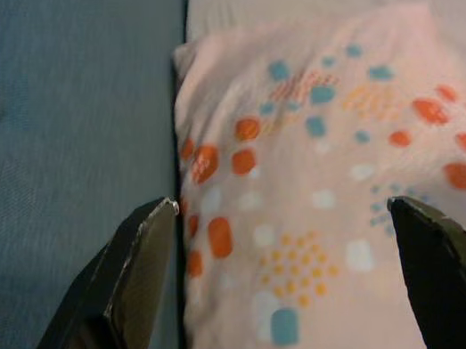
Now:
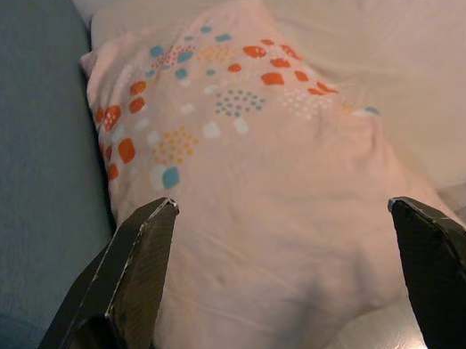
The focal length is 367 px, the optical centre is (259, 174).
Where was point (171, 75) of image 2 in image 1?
[300, 125]
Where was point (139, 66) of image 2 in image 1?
[252, 89]
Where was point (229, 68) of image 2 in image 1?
[391, 138]
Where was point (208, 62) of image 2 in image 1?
[359, 117]
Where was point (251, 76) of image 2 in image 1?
[427, 161]
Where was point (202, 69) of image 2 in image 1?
[349, 129]
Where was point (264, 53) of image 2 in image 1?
[444, 119]
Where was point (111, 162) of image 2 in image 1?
[195, 245]
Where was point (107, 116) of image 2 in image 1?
[198, 159]
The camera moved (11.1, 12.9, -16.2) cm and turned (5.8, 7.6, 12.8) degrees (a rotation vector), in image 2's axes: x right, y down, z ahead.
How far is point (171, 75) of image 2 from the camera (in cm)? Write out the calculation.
In image 1: (300, 125)
Lens distortion: small
Corrected for the turn = (300, 125) rotated by (-5.8, -7.6, -12.8) degrees = (244, 160)
Shift in y = 160 - 75 = 85 px
Pixels from centre = 160 - 174 = -14 px
Depth = (focal length × move down - pixels from centre × move ahead) / shift = (367 × 12.9 - (-14) × (-16.2)) / 85 = (4734.3 - 226.8) / 85 = 4507.5 / 85 = 53.0 cm
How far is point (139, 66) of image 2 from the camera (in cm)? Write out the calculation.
In image 1: (252, 89)
Lens distortion: small
Corrected for the turn = (252, 89) rotated by (-5.8, -7.6, -12.8) degrees = (189, 135)
Shift in y = 135 - 66 = 69 px
Pixels from centre = 135 - 174 = -39 px
Depth = (focal length × move down - pixels from centre × move ahead) / shift = (367 × 12.9 - (-39) × (-16.2)) / 69 = (4734.3 - 631.8) / 69 = 4102.5 / 69 = 59.5 cm
